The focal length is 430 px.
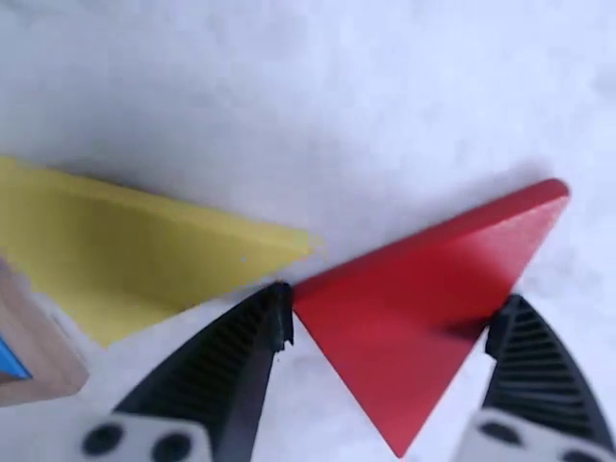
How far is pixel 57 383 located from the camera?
13.7cm

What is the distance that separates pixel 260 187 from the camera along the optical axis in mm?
103

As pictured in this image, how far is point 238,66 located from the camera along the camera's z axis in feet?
0.290

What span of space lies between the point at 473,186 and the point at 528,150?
0.014m

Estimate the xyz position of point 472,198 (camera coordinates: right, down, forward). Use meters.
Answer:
(0.037, -0.008, 0.105)

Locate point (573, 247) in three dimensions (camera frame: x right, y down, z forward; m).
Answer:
(0.067, 0.004, 0.114)

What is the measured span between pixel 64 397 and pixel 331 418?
9.4 centimetres

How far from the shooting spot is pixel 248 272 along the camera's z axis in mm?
113

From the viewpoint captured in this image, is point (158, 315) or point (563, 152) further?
point (158, 315)

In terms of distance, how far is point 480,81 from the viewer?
0.090 metres

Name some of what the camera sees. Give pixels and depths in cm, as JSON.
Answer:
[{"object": "yellow triangle", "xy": [126, 265], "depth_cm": 11.3}, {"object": "red triangle", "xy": [423, 308], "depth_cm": 12.6}]

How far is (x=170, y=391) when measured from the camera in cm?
8.7

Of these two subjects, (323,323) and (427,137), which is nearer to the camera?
(427,137)

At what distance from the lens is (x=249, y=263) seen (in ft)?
0.366

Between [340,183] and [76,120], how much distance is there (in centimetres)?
5.9

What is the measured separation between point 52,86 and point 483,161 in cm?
9.4

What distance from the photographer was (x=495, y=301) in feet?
0.408
